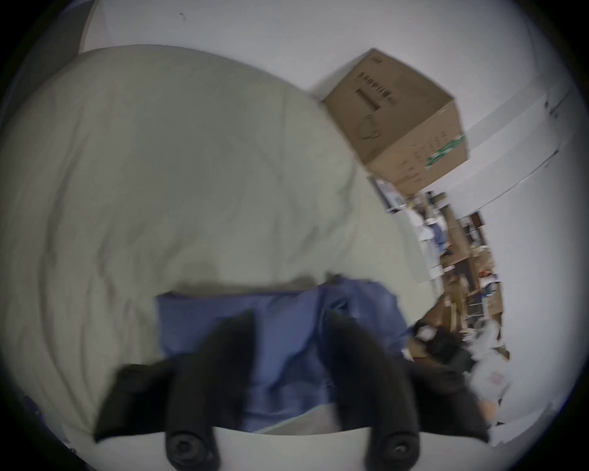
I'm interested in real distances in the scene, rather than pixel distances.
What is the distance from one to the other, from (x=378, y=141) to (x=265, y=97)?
1.528ft

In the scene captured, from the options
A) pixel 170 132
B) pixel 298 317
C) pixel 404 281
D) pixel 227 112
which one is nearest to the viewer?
pixel 298 317

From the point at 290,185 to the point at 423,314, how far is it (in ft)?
1.966

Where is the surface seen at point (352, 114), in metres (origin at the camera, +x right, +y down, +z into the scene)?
(0.284, -0.593, 0.721)

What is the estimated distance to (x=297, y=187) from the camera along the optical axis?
1.126 ft

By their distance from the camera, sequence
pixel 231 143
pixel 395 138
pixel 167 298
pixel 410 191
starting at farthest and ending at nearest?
pixel 410 191 → pixel 395 138 → pixel 231 143 → pixel 167 298

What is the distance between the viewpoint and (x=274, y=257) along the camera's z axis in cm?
24.6

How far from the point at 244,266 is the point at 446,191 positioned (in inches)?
116.64

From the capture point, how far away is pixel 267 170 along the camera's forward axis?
0.314 metres

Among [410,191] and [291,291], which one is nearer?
[291,291]

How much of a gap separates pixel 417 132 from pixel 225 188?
0.698 m

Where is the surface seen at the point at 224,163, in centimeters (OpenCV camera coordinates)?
(-11.5, -11.7, 26.2)

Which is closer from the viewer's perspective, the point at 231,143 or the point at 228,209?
the point at 228,209

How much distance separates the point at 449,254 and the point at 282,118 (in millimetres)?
1372

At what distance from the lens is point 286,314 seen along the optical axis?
0.561 ft

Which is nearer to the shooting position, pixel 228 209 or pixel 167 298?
pixel 167 298

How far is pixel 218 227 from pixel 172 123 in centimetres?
22.6

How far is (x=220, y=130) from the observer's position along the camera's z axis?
28.8 centimetres

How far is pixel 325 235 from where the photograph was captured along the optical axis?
32.8cm

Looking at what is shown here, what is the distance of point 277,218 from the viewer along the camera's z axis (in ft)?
0.915

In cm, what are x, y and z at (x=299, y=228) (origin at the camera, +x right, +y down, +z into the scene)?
(0.9, -1.2, 29.8)

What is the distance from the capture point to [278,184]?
12.39 inches

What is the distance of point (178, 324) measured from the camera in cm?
12.5
